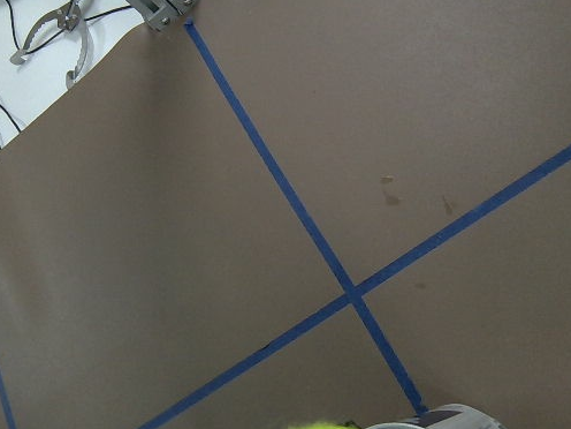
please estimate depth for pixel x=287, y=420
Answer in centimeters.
About 45.9 cm from the camera.
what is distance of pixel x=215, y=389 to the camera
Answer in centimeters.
I'd estimate 49.2 cm.
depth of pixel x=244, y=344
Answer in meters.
Roughly 0.490 m from the viewpoint.
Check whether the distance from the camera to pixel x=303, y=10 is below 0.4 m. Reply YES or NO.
NO
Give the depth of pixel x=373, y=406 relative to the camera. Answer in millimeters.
Depth: 433 mm.
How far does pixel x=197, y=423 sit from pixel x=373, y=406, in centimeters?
roughly 17.0 cm
